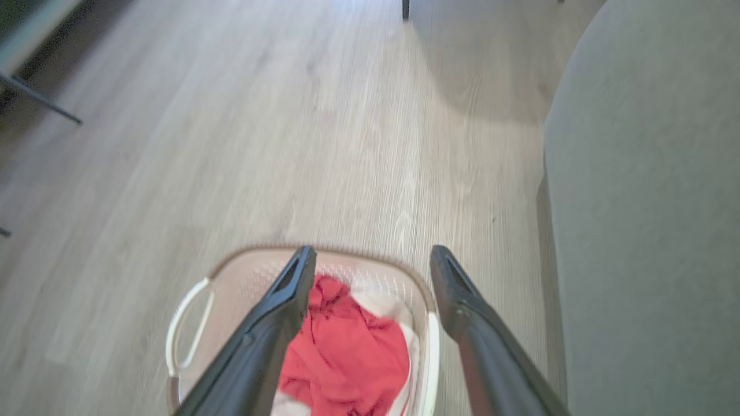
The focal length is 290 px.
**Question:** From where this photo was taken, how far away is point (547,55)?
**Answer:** ~625 mm

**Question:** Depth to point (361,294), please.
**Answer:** ~406 mm

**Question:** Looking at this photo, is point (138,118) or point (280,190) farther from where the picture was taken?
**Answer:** point (138,118)

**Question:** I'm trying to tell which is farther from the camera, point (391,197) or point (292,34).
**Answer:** point (292,34)

